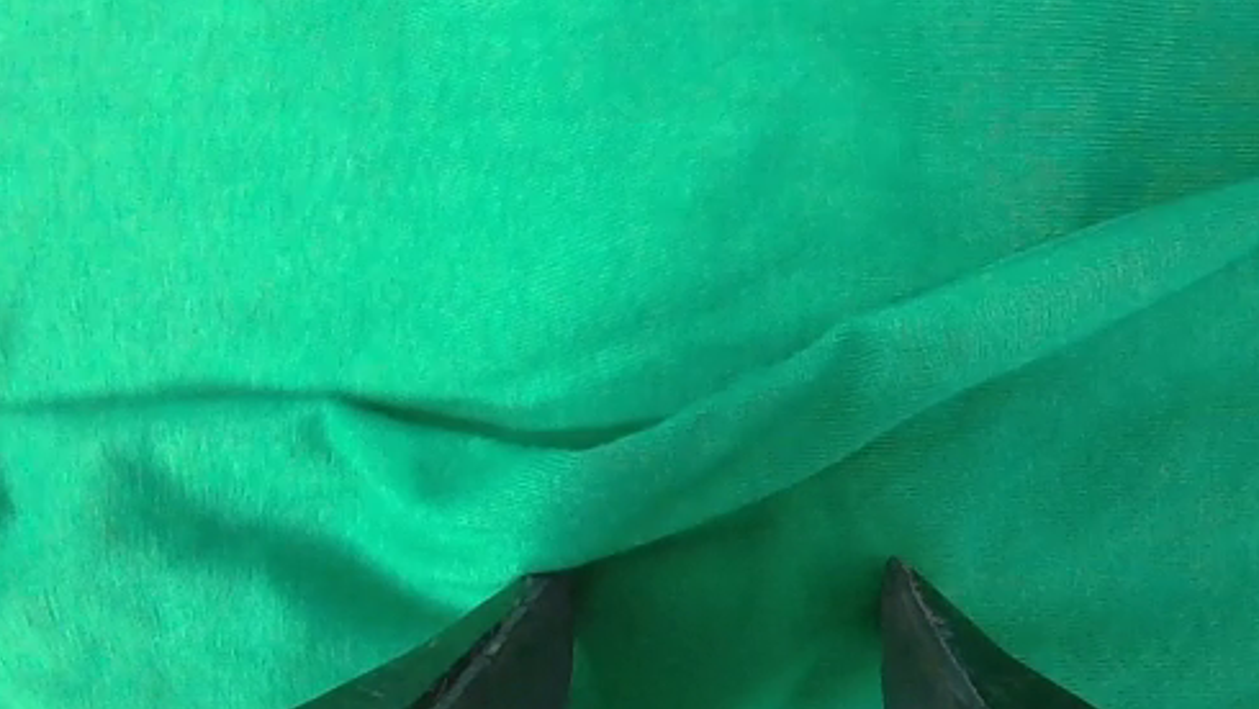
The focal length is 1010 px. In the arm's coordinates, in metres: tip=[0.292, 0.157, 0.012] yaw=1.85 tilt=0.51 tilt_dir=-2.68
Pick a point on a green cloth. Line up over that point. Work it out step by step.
Green cloth: at (728, 229)
Where the gripper would land: (722, 592)
Gap right in the picture ≈ 0.003 m
Gap up in the picture ≈ 0.052 m
Picture right, in the arm's axes = (cos(yaw), sin(yaw)) = (cos(1.85), sin(1.85)) = (-0.276, 0.961)
Picture up, in the arm's axes = (-sin(yaw), cos(yaw)) = (-0.961, -0.276)
Move = gap right × picture right + gap up × picture up = 0.003 × (-0.276, 0.961) + 0.052 × (-0.961, -0.276) = (-0.051, -0.011) m
New position = tip + move = (0.292, 0.157) + (-0.051, -0.011) = (0.241, 0.146) m
Distance to move = √((-0.051)² + (-0.011)²) = 0.052 m
Already lined up (within 0.02 m)? 0.052 ≥ 0.02, so no
